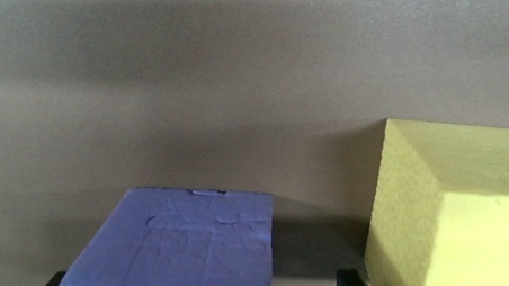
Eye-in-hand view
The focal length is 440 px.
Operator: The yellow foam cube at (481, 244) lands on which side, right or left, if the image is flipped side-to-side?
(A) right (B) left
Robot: (B) left
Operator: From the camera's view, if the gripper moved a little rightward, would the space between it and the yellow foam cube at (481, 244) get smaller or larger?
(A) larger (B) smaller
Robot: (B) smaller
